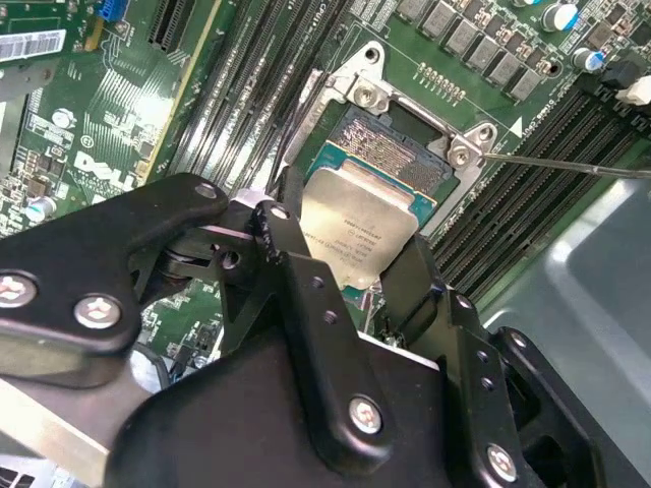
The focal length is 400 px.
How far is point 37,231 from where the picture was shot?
0.221ft

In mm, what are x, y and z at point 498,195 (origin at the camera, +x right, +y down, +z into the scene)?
(77, -20, 178)

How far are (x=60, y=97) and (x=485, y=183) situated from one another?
180 mm

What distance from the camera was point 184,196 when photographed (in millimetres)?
98

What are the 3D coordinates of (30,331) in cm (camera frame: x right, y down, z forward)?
(-3.9, 1.2, 5.2)

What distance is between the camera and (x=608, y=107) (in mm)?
156

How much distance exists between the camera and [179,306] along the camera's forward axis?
212 mm

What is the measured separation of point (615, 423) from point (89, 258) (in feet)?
0.54

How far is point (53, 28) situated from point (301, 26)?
7.8cm

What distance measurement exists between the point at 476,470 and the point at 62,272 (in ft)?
0.24

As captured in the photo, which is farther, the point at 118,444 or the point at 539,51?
the point at 539,51

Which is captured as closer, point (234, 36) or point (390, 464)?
point (390, 464)

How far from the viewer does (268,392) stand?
6.5cm

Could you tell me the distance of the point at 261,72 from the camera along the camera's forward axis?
0.500 ft

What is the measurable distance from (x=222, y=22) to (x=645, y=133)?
0.16 m

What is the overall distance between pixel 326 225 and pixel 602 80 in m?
0.11

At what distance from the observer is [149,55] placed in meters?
0.15

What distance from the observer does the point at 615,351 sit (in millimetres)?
146

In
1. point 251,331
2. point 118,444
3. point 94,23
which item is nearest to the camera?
point 118,444

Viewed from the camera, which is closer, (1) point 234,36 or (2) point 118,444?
(2) point 118,444

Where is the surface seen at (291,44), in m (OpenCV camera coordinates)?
(-0.012, -0.073, 0.148)

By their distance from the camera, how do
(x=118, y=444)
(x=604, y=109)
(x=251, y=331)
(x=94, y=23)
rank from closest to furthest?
(x=118, y=444) < (x=251, y=331) < (x=94, y=23) < (x=604, y=109)

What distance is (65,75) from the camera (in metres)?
0.15
